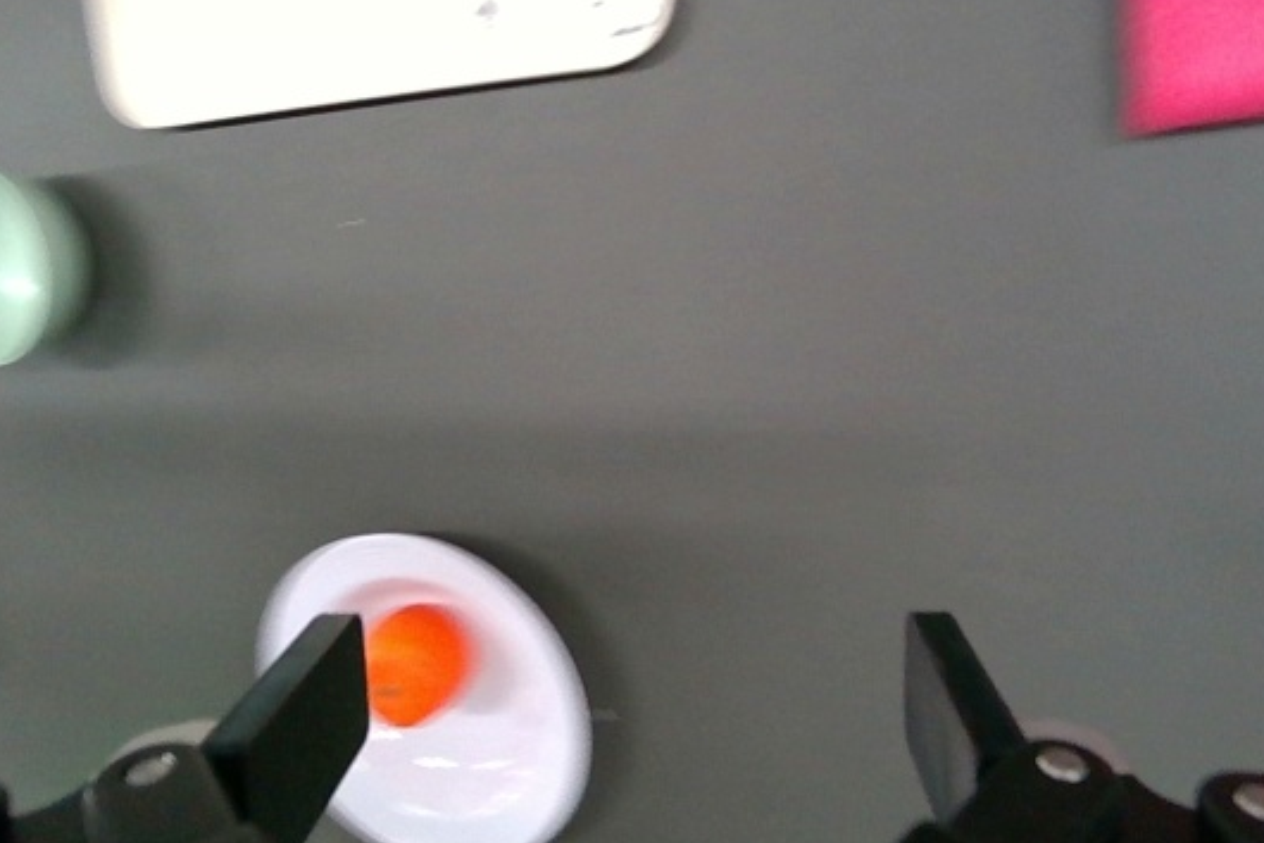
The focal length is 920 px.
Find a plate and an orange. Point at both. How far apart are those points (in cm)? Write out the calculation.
Plate: pixel (472, 787), depth ≈ 57.2 cm
Orange: pixel (420, 656), depth ≈ 53.4 cm
Difference in the image plane ≈ 9.9 cm
Depth difference = 57.2 - 53.4 = 3.8 cm
Straight-line distance = √(difference in the image plane² + depth difference²) = √(9.9² + 3.8²) = 10.6 cm
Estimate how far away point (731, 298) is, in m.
0.480
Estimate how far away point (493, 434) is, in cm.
54.0
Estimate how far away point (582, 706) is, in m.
0.552
